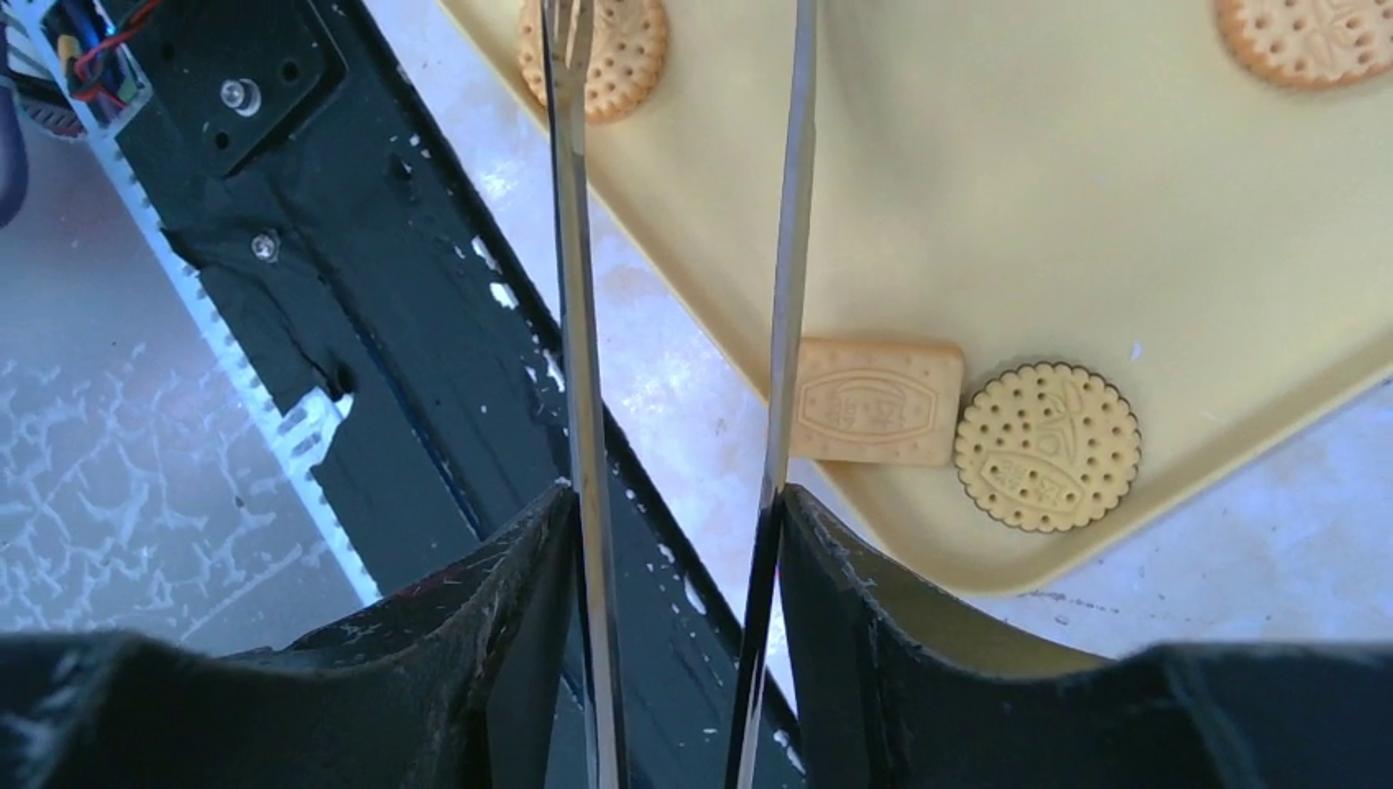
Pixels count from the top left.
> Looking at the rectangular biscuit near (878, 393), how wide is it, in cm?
4.7
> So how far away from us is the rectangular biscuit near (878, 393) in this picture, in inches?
8.1
